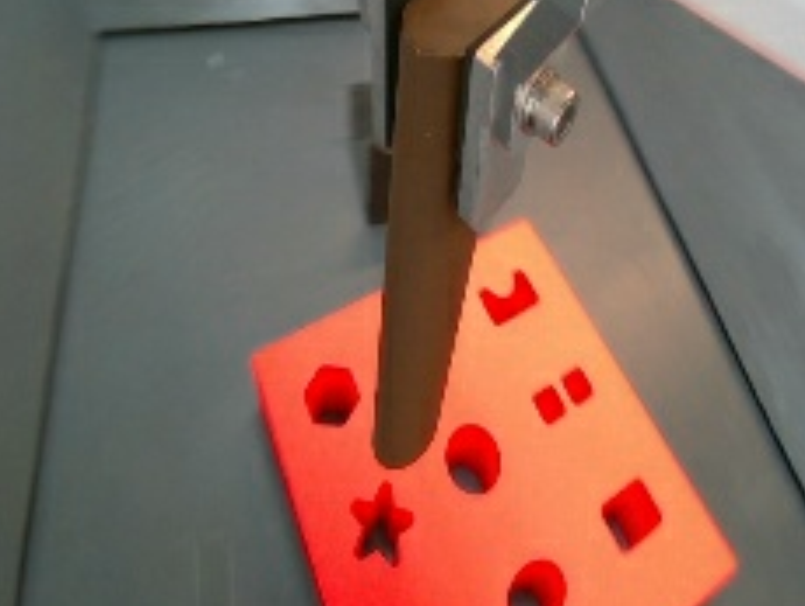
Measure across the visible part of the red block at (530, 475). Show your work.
Actual size ~ 22.8 cm
Endpoints: (318, 582), (647, 417)
Apparent size = sqrt((647 - 318)**2 + (582 - 417)**2) = 368 px
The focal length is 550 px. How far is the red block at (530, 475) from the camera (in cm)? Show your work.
Distance from the camera = focal length * actual size / apparent size = 550 * 22.8 / 368 = 34.1 cm
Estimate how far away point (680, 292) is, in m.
0.487
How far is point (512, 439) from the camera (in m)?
0.354
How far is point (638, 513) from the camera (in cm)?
35.8
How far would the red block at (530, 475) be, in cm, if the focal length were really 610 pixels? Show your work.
Distance from the camera = focal length * actual size / apparent size = 610 * 22.8 / 368 = 37.8 cm
